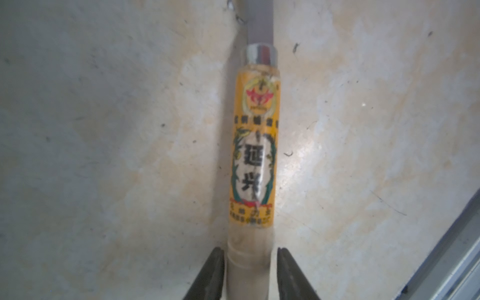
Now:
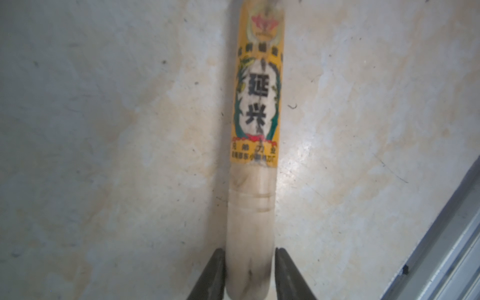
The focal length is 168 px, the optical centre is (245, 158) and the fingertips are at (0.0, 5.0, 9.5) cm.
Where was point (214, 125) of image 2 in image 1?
[213, 178]
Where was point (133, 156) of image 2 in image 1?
[139, 212]
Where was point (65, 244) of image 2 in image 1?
[85, 289]
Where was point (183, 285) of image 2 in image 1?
out of view
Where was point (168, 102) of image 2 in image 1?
[168, 161]
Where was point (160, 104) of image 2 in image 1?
[161, 164]
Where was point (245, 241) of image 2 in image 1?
[242, 293]
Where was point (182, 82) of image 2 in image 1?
[180, 141]
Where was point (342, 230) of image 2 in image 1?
[339, 263]
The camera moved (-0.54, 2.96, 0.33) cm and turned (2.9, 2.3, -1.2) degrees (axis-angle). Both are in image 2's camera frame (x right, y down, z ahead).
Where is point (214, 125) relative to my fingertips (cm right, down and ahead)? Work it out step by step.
Same point in image 1: (213, 178)
Lens distortion: small
With the camera's turn undone = (213, 178) rotated by (-2.9, -2.3, 1.2) degrees = (205, 186)
Parallax in y = 186 - 125 = 61 px
Pixels from centre = 186 - 158 = 28 px
Depth = (focal length * move down - pixels from centre * move ahead) / parallax = (168 * 2.96 - 28 * 0.33) / 61 = (497.28 - 9.24) / 61 = 488.04 / 61 = 8.0 cm
Right of the camera = (x - centre x) * depth / focal length = (214 - 245) * 8.0 / 168 = -1.5 cm
Down from the camera = (y - centre y) * depth / focal length = (125 - 158) * 8.0 / 168 = -1.6 cm
From the fingertips = (right, down, depth) - fingertips = (-1.5, -1.6, 8.0) - (0.0, 5.0, 9.5) = (-1.5, -6.6, -1.5) cm
Between the fingers? no
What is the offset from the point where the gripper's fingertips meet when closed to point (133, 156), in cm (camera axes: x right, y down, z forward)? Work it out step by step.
Same point in image 1: (139, 212)
Lens distortion: small
With the camera's turn undone = (139, 212) rotated by (-2.9, -2.3, 1.2) degrees = (126, 221)
Parallax in y = 221 - 156 = 65 px
Pixels from centre = 221 - 158 = 63 px
Depth = (focal length * move down - pixels from centre * move ahead) / parallax = (168 * 2.96 - 63 * 0.33) / 65 = (497.28 - 20.79) / 65 = 476.49 / 65 = 7.3 cm
Right of the camera = (x - centre x) * depth / focal length = (133 - 245) * 7.3 / 168 = -4.9 cm
Down from the camera = (y - centre y) * depth / focal length = (156 - 158) * 7.3 / 168 = -0.1 cm
From the fingertips = (right, down, depth) - fingertips = (-4.9, -0.1, 7.3) - (0.0, 5.0, 9.5) = (-4.9, -5.1, -2.2) cm
Between the fingers? no
